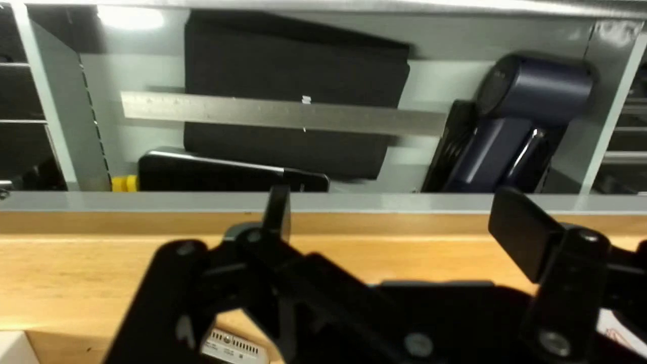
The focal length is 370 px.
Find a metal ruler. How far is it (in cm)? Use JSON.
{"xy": [283, 115], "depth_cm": 34.6}
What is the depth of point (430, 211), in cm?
32.5
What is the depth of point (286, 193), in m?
0.148
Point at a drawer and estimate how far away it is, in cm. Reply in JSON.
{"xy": [65, 95], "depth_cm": 34.5}
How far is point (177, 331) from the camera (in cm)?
7.8
